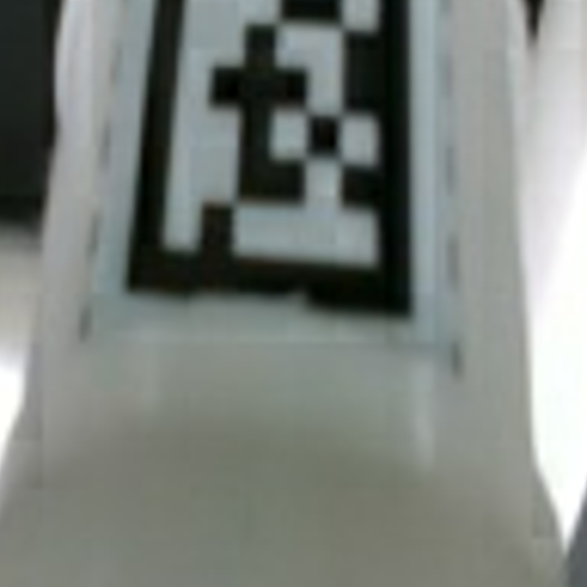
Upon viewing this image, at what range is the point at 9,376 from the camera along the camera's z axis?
0.201 meters

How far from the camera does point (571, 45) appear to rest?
21.1 centimetres

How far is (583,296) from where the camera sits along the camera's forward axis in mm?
219

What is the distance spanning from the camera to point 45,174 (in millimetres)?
220

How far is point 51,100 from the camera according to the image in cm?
21.5
